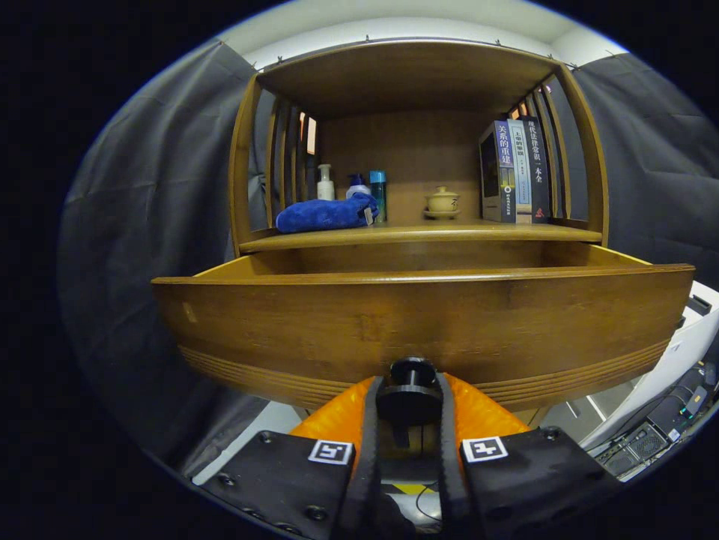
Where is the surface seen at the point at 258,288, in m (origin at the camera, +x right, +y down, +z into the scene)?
(-0.071, 0.013, 0.160)

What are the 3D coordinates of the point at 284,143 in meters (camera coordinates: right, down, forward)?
(-0.190, -0.331, 0.482)

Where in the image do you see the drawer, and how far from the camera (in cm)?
(419,322), 13.7 cm

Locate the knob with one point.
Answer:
(410, 379)

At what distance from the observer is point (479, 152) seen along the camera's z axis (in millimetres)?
575

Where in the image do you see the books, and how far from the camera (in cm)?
[515, 172], 38.5 cm

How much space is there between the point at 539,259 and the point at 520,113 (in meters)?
0.48

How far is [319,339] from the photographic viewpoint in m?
0.16

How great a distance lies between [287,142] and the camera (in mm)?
493

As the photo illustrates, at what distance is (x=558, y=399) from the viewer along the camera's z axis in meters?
0.12

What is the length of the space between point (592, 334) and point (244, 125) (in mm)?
569

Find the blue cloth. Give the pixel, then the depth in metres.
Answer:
[324,214], 0.457 metres

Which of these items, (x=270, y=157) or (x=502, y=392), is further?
(x=270, y=157)

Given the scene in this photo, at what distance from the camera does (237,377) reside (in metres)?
0.19

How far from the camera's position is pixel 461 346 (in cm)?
13.4

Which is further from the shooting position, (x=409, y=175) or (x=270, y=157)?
(x=409, y=175)

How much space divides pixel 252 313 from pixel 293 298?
43mm

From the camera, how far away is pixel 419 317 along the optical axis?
136mm

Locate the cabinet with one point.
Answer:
(411, 76)

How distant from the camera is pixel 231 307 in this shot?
17.3 cm

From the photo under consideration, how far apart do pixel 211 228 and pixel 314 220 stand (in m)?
0.81

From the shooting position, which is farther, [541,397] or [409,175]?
[409,175]
